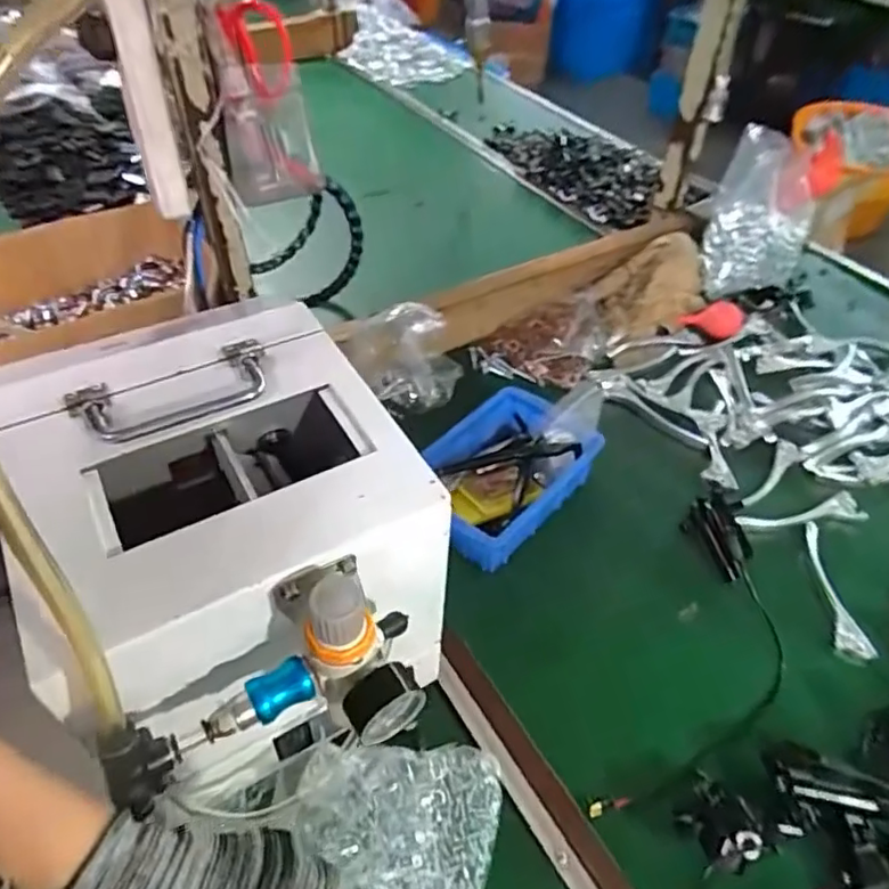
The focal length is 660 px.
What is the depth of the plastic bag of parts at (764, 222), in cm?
93.9
